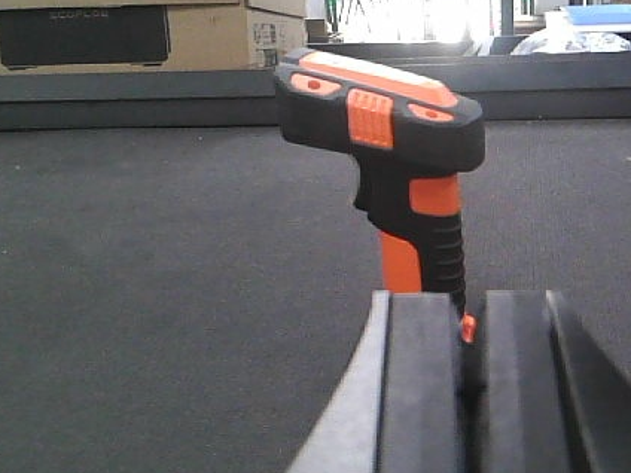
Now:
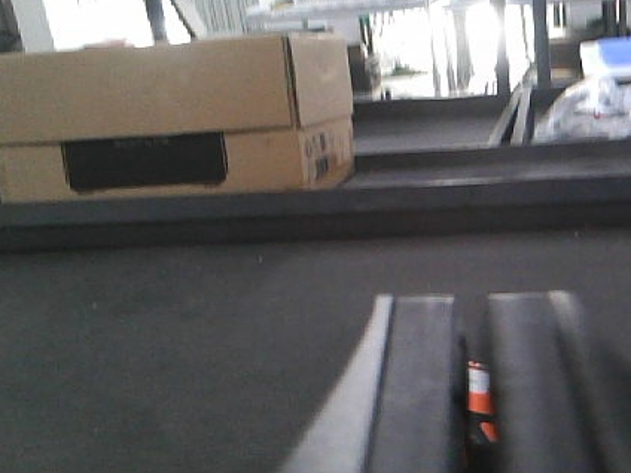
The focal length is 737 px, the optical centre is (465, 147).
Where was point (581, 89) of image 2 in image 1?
[543, 35]
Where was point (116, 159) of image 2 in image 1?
[51, 34]
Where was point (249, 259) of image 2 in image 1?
[188, 137]
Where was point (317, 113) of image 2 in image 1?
out of view
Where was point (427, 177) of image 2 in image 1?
hidden
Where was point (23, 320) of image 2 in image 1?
out of view
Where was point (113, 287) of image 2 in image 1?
[40, 155]
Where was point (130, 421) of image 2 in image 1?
[42, 244]
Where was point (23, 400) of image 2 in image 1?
out of view
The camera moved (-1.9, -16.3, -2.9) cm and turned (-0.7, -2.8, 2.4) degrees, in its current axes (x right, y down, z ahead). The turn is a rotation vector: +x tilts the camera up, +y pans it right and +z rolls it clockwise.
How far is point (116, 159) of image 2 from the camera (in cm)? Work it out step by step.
Same point in image 1: (51, 34)
Lens distortion: small
With the camera's turn undone = (51, 34) rotated by (0.7, 2.8, -2.4) degrees = (92, 44)
Disparity in y = 44 - 159 = -115 px
Pixels from centre = 44 - 147 = -103 px
Depth = (focal length * move down - pixels from centre * move ahead) / disparity = (737 * (-16.3) - (-103) * (-2.9)) / (-115) = (-12013.1 - 298.7) / (-115) = -12311.8 / (-115) = 107.1 cm
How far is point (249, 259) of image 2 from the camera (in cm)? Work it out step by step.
Same point in image 1: (188, 137)
Lens distortion: small
With the camera's turn undone = (188, 137) rotated by (0.7, 2.8, -2.4) degrees = (228, 139)
Disparity in y = 139 - 259 = -120 px
Pixels from centre = 139 - 147 = -8 px
Depth = (focal length * move down - pixels from centre * move ahead) / disparity = (737 * (-16.3) - (-8) * (-2.9)) / (-120) = (-12013.1 - 23.2) / (-120) = -12036.3 / (-120) = 100.3 cm
